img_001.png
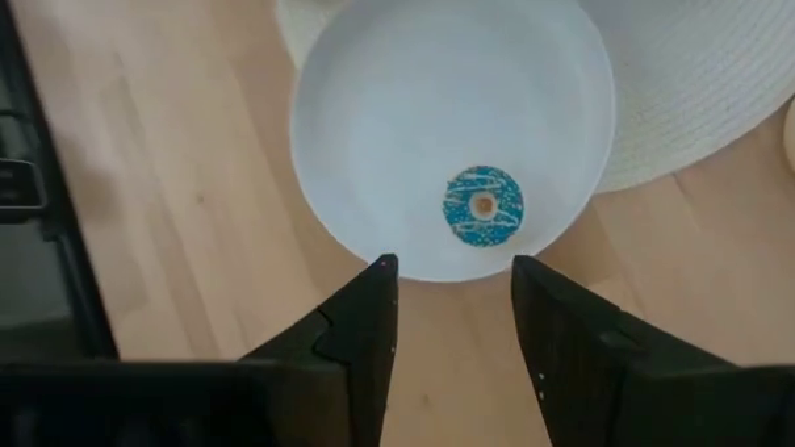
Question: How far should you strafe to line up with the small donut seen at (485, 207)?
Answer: right: 2.7 cm

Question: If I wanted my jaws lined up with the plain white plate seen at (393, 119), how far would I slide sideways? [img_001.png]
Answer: left: 2.8 cm

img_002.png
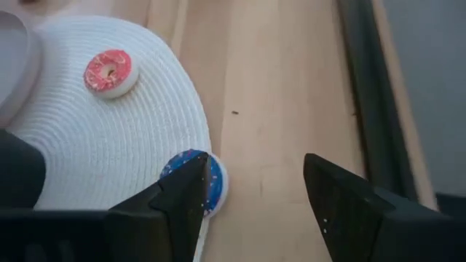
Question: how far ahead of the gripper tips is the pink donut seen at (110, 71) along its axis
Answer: 11.4 cm

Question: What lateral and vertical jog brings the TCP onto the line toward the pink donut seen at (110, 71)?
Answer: left: 11.8 cm, up: 3.2 cm

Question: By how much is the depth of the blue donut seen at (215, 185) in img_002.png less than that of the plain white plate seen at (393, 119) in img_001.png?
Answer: 13.1 cm

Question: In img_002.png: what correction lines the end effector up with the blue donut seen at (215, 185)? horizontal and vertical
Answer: left: 2.1 cm, down: 3.0 cm

